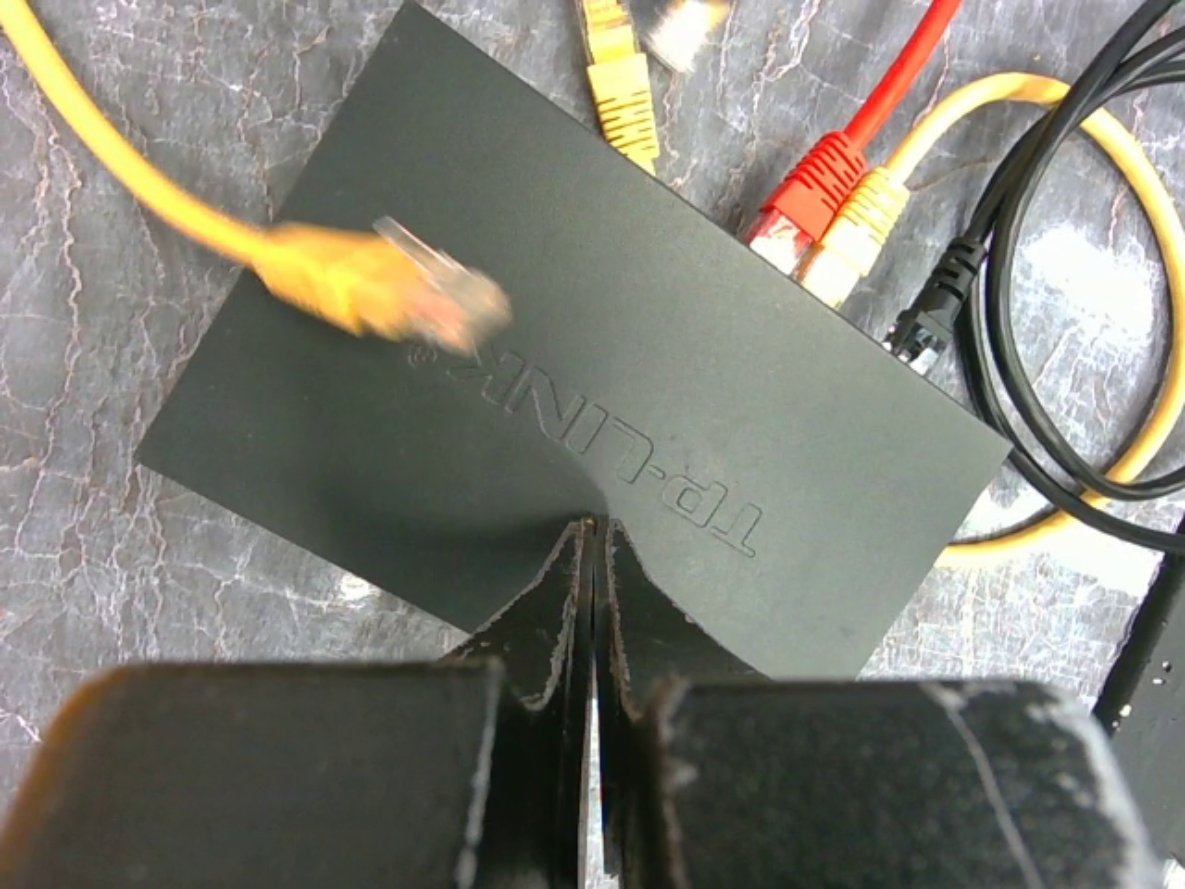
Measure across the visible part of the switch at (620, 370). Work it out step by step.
Actual size ~ 9.8 cm
Edges: (463, 631), (709, 223)
Apparent size = sqrt((709 - 463)**2 + (631 - 223)**2) = 476 px
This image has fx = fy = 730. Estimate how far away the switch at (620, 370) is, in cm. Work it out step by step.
Distance from the camera = focal length * actual size / apparent size = 730 * 9.8 / 476 = 15.0 cm
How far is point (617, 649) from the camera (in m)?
0.085
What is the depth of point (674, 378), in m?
0.150
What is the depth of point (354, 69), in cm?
15.8
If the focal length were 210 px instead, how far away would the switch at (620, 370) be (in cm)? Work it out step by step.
Distance from the camera = focal length * actual size / apparent size = 210 * 9.8 / 476 = 4.3 cm
